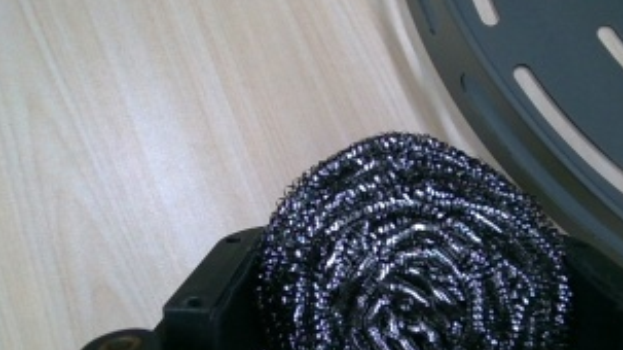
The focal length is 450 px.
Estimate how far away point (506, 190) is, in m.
0.077
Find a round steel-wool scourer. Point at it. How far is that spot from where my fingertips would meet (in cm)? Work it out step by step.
Where the fingertips would meet: at (390, 258), depth ≈ 11.2 cm
Round steel-wool scourer: at (414, 293), depth ≈ 7.3 cm
Forward = object depth - fingertip depth = 7.3 - 11.2 = -3.9 cm
Right of the fingertips ≈ 0.1 cm
Down from the fingertips ≈ 0.3 cm
Straight-line distance = sqrt(forward^2 + right^2 + down^2) = sqrt((-3.9)^2 + 0.1^2 + 0.3^2) = 3.9 cm
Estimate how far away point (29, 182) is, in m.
0.185
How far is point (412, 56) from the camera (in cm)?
18.8
